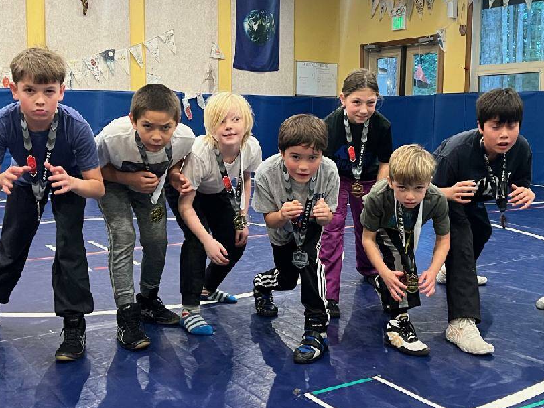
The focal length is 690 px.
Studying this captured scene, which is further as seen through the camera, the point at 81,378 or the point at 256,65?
the point at 256,65

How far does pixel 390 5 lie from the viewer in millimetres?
13367

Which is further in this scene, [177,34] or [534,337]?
[177,34]

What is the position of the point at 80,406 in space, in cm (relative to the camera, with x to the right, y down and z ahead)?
(-67, 71, 239)

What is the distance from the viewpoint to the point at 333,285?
3.61m

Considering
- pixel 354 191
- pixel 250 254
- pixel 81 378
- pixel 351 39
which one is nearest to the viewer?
pixel 81 378

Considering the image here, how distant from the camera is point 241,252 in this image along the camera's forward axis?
3611 millimetres

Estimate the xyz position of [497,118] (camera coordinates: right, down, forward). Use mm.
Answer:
(1039, -395, 3244)

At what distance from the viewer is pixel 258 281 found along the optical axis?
11.7 ft

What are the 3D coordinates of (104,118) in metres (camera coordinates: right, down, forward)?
(-2.77, -1.41, 11.41)

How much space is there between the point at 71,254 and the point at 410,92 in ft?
37.7

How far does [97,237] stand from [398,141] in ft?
25.9

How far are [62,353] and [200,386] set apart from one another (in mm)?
652

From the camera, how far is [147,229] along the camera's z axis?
3.31 meters

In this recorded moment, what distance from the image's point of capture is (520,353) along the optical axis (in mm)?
3007

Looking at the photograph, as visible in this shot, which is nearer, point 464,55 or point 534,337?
point 534,337

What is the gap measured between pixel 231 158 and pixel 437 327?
1302 mm

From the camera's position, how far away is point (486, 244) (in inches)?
216

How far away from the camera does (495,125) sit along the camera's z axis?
3.26m

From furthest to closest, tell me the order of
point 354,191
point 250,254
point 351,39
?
1. point 351,39
2. point 250,254
3. point 354,191

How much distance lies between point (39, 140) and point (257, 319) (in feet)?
4.54

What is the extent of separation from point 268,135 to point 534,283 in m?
9.81

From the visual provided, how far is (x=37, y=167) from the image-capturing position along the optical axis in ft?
9.64
